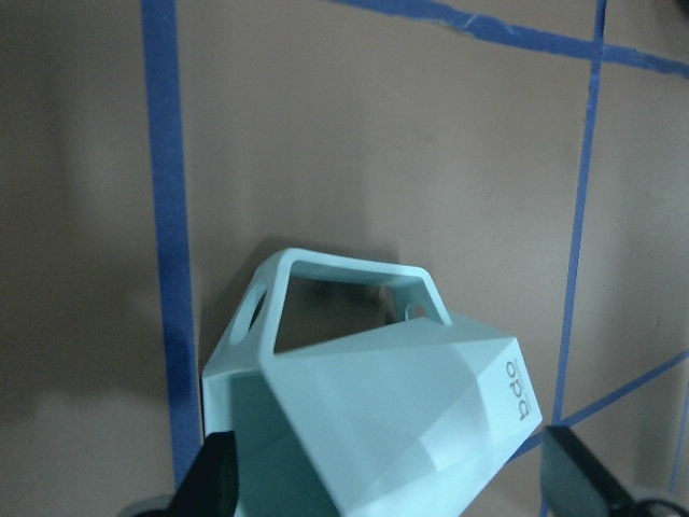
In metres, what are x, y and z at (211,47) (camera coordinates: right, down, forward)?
(-0.042, -0.066, 0.155)

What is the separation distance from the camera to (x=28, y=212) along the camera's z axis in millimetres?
135

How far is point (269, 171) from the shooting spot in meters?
0.175

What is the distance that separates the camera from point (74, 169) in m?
0.139

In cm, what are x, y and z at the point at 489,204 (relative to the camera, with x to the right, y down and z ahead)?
(7.1, -2.8, 25.0)

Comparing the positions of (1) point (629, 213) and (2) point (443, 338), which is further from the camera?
(1) point (629, 213)

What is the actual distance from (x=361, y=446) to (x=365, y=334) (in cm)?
4.7

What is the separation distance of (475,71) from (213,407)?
180mm

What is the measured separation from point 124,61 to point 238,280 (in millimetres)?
76

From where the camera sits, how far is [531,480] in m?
0.328

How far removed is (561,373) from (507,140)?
0.165m

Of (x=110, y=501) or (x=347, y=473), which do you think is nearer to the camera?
(x=347, y=473)

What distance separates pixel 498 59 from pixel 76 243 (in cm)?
19.6

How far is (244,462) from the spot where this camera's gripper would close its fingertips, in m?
0.058

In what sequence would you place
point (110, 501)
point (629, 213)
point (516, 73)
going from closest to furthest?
point (110, 501)
point (516, 73)
point (629, 213)

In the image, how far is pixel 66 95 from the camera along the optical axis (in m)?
0.135

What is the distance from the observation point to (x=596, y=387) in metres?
0.360

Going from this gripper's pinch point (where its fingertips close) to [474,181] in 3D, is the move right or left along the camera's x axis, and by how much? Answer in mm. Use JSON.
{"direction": "right", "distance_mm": 49}

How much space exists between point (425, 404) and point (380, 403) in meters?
0.016

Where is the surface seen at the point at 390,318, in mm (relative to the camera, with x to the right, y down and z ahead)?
(19, 26, 223)

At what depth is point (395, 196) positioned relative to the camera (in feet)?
0.694

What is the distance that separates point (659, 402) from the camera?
43.9 cm

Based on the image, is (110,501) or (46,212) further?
(110,501)

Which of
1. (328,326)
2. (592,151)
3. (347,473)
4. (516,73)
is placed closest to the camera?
(347,473)

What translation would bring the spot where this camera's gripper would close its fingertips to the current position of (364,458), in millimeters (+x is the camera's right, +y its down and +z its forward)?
(-8, -7, -32)

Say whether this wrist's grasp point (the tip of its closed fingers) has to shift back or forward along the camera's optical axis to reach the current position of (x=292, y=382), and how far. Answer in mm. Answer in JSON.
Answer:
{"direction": "back", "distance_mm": 25}

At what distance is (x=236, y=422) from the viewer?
179mm
